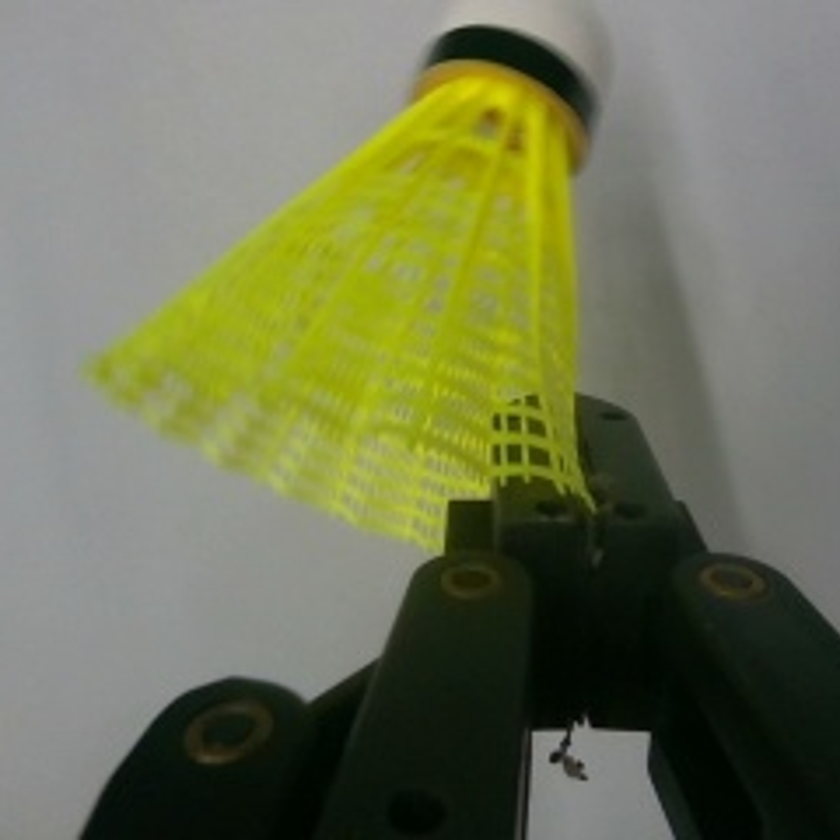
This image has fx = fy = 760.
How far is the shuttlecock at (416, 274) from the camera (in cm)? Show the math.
Physical span ≈ 3.9 cm
Endpoints: (323, 179), (576, 437)
Span in pixels = sqrt((576 - 323)^2 + (437 - 179)^2) = 361 px
Distance from the camera = focal length * physical span / span in pixels = 760 * 3.9 / 361 = 8.2 cm
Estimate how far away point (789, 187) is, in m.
0.15
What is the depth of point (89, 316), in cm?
17.6
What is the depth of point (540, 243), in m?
0.08
